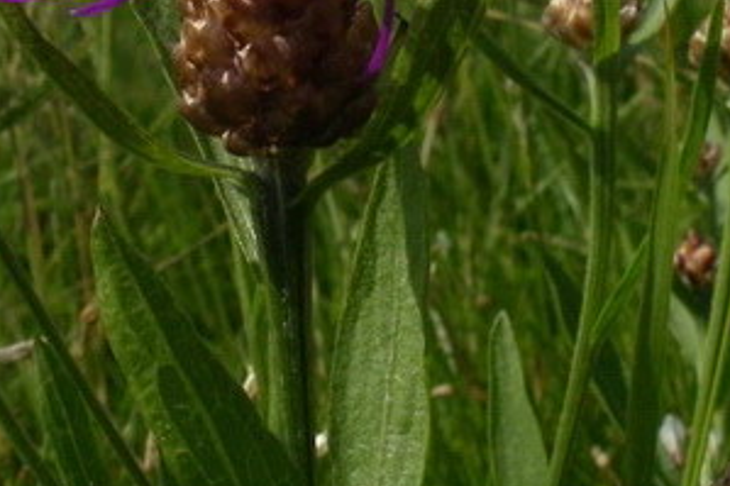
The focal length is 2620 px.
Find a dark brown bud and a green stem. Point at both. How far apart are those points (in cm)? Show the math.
Dark brown bud: at (274, 54), depth ≈ 18.5 cm
Green stem: at (582, 321), depth ≈ 19.8 cm
Gap across the image ≈ 3.1 cm
Depth gap = 19.8 - 18.5 = 1.3 cm
Distance = sqrt(gap across the image^2 + depth gap^2) = sqrt(3.1^2 + 1.3^2) = 3.4 cm
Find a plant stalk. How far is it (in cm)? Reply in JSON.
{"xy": [286, 304], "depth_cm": 18.9}
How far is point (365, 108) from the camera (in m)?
0.187
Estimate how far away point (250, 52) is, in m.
0.186
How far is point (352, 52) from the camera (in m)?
0.187
